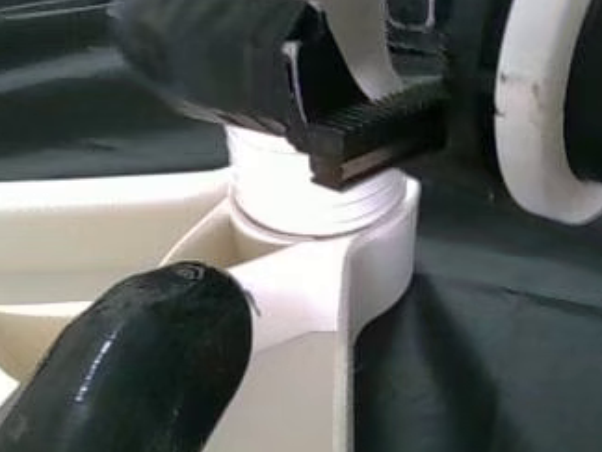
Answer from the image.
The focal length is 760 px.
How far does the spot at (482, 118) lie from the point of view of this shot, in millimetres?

About 132 millimetres.

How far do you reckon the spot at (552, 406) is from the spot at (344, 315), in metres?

About 0.065 metres.

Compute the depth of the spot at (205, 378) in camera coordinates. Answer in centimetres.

About 8.5 centimetres.

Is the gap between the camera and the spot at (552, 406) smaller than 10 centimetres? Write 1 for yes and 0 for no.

0

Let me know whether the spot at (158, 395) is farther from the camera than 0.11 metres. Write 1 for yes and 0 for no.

0

